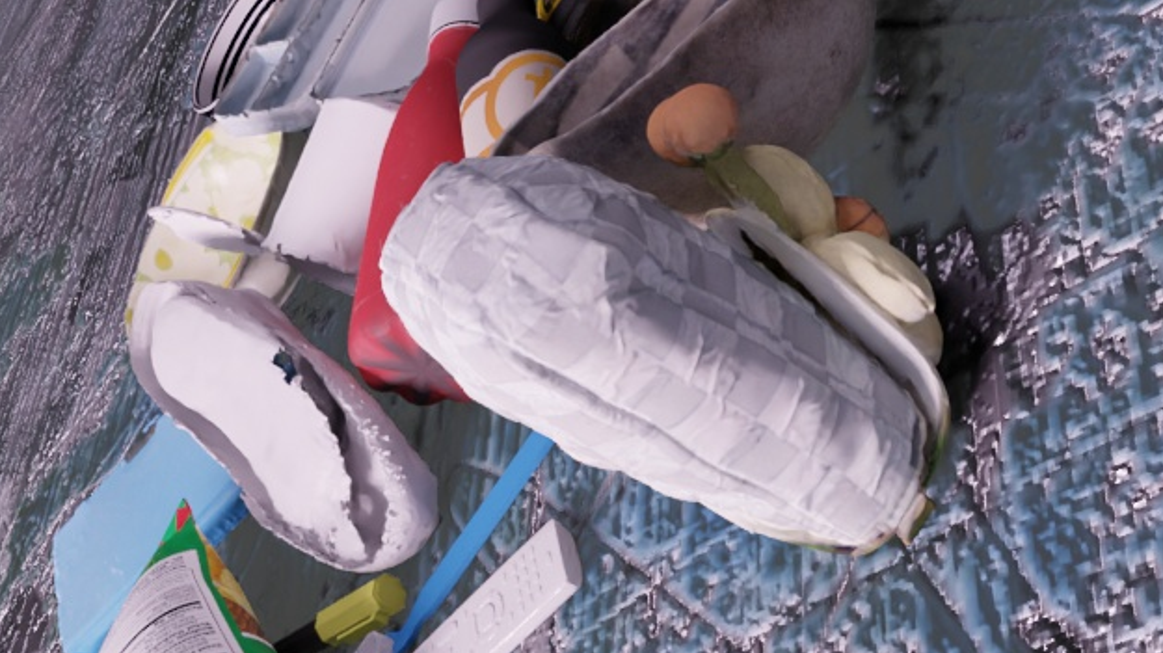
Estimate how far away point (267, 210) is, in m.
0.90
